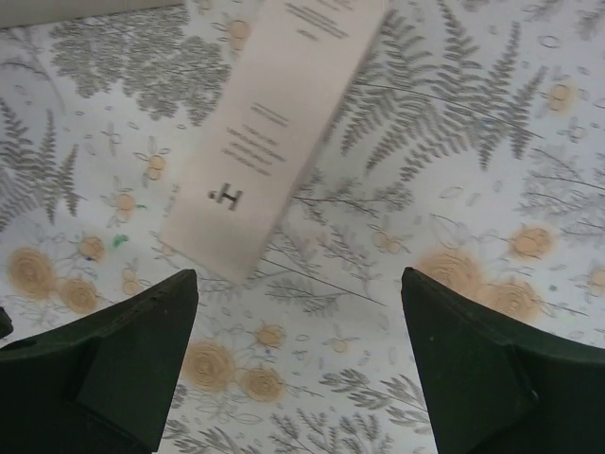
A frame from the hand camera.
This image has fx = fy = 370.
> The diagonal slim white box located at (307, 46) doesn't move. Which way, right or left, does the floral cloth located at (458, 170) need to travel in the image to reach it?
left
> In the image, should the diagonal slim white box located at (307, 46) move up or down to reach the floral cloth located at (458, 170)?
down
